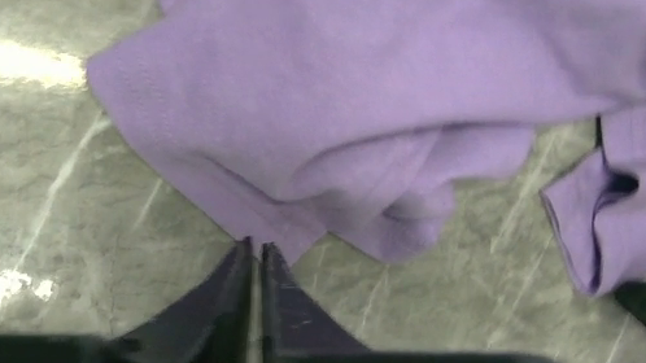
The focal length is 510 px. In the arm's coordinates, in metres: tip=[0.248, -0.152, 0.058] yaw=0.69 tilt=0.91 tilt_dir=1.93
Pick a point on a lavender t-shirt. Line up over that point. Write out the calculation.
Lavender t-shirt: pixel (409, 48)
Where the gripper would land: (214, 235)
Error right in the image ≈ 0.055 m
Error up in the image ≈ 0.066 m
Image right, in the arm's axes = (cos(yaw), sin(yaw)) = (cos(0.69), sin(0.69)) = (0.771, 0.637)
Image up, in the arm's axes = (-sin(yaw), cos(yaw)) = (-0.637, 0.771)
Move = error right · image right + error up · image up = 0.055 · (0.771, 0.637) + 0.066 · (-0.637, 0.771) = (0.000, 0.086) m
Target = tip + move = (0.248, -0.152) + (0.000, 0.086) = (0.248, -0.066) m
Length of the move = √(0.000² + 0.086²) = 0.086 m
Already lined up (within 0.02 m)? 0.086 ≥ 0.02, so no
